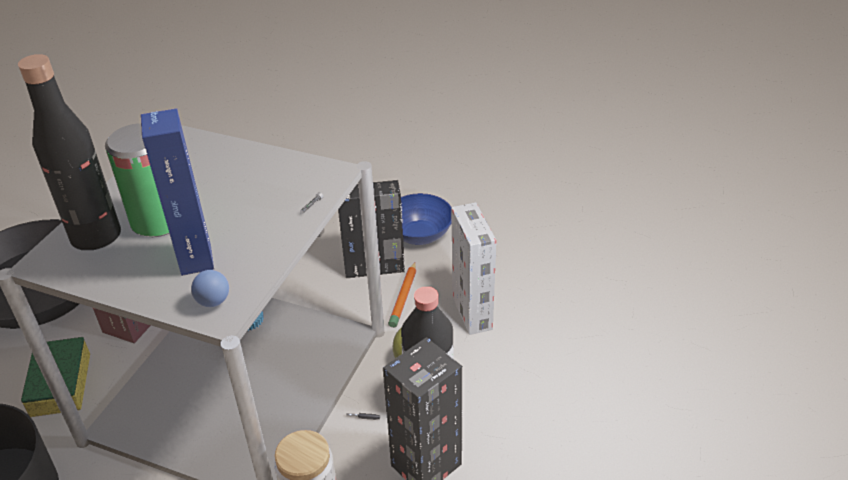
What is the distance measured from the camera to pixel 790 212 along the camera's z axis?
5.005 ft

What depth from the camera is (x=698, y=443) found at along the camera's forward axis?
1.165 meters

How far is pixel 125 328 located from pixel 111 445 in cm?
20.1

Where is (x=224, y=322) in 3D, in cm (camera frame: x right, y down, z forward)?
(-21.1, 8.7, 91.8)

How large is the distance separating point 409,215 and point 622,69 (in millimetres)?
688

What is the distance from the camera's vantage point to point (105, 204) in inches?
39.07

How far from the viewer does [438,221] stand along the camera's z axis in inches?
59.66

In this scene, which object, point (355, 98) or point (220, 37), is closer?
point (355, 98)

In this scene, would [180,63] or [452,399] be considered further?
[180,63]

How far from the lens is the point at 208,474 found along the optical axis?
1.133 meters

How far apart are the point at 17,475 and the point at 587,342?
816 millimetres

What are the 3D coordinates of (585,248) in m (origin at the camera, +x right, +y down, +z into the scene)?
(0.273, 0.014, 1.467)

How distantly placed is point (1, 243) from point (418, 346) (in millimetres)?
838

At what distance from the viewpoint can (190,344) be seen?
1.307 metres

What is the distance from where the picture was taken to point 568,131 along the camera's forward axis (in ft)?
5.688

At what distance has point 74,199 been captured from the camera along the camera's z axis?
3.156 feet

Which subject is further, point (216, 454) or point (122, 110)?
point (122, 110)

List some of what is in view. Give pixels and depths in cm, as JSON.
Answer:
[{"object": "box", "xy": [424, 412], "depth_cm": 100.9}]
